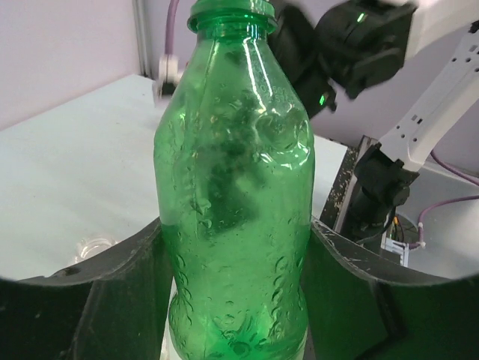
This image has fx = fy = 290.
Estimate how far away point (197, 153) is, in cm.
9.4
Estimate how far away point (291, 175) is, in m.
0.10
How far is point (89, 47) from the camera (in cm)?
76.4
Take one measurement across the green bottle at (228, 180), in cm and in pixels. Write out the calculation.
True span ≈ 5.7 cm
Edges: (156, 180), (313, 180)
Span in the image = 313 − 156 = 157 px
